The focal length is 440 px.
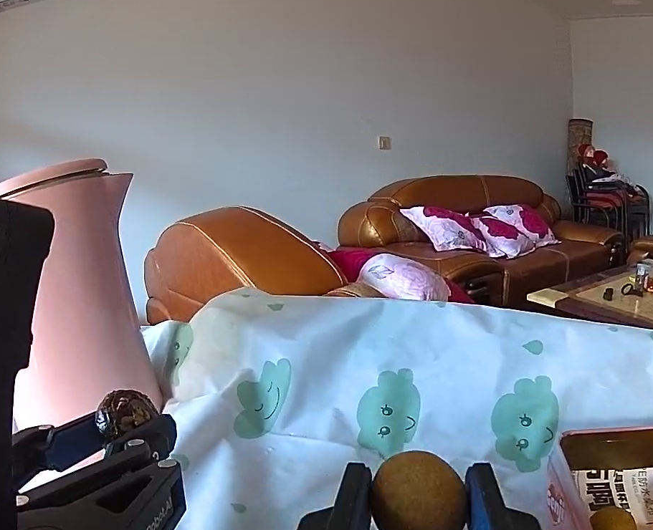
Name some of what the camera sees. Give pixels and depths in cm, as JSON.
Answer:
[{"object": "pink tin", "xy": [560, 500], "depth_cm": 15.3}, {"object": "round tan fruit", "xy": [418, 502], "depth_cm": 9.4}, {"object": "dark fruit", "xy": [125, 409], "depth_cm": 18.1}, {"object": "white tablecloth", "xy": [381, 372], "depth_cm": 30.2}, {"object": "coffee table", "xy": [646, 300], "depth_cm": 142.0}]

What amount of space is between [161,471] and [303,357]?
0.195 m

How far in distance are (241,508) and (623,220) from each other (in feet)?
13.251

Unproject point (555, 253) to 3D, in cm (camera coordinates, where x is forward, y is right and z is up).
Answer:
(257.4, 145.1, 12.1)

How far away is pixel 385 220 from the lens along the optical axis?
2546mm

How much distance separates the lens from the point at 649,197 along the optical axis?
341.2cm

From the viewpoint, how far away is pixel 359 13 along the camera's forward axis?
8.640 ft

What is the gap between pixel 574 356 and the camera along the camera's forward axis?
254 mm

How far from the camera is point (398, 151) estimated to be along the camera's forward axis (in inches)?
116.53

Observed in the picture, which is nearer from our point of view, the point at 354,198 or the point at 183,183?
the point at 183,183

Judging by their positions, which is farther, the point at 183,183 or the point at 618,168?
the point at 618,168

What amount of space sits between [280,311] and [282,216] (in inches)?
89.11

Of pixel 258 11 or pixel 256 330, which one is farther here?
pixel 258 11

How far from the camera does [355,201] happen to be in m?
2.838

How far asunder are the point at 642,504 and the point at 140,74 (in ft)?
8.153

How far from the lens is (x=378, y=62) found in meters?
2.770

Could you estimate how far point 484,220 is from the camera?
2.641 metres

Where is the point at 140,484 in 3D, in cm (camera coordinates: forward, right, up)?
(11.8, -6.2, -6.4)
